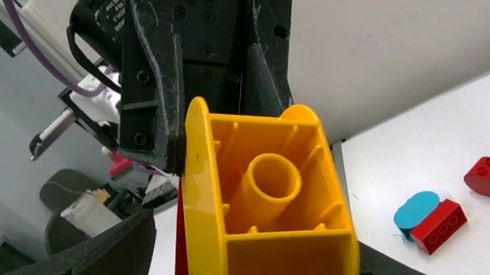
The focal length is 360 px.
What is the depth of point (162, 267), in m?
0.789
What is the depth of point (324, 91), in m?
0.702
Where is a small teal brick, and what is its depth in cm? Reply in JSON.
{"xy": [420, 205], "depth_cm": 44.4}
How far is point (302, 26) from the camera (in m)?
0.635
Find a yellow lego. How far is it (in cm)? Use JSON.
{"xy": [273, 249], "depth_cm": 7.5}
